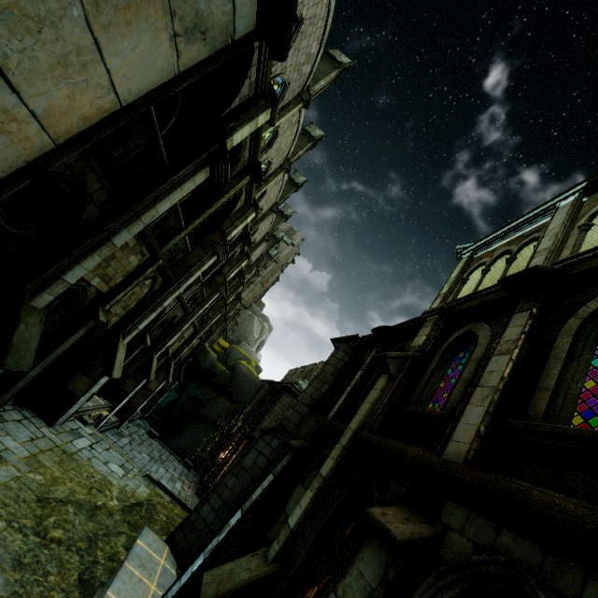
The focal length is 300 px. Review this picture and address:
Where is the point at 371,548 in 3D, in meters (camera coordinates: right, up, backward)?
(0.83, -2.85, -3.42)

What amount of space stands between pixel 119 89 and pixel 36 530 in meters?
9.26

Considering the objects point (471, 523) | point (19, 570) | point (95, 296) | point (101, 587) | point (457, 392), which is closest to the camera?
point (471, 523)

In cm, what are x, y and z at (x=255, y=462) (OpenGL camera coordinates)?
(-143, -538, -987)

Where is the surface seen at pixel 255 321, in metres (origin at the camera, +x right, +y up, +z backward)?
(-6.76, -3.56, -46.53)

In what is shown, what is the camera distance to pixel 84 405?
13539 mm

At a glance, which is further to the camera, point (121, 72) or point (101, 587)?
point (101, 587)

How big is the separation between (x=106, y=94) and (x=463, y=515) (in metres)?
4.87

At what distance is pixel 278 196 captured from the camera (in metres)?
28.3

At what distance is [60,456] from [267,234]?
28.2 metres

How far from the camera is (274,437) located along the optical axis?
33.4 ft

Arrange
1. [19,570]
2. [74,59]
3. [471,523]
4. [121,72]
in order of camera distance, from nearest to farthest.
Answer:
[74,59] < [121,72] < [471,523] < [19,570]

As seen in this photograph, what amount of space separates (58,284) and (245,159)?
7842 millimetres

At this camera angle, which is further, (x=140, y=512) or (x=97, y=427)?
(x=97, y=427)

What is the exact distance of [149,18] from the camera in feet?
6.44

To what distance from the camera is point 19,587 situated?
5.42 meters

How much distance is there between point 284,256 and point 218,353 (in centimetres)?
2146

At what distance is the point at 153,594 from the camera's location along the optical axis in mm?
7117

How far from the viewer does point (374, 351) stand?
923 centimetres

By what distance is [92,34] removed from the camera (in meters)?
1.77

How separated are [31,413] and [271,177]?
63.6 feet

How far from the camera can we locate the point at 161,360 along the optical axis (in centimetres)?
2041

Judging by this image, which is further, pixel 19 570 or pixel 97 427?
pixel 97 427
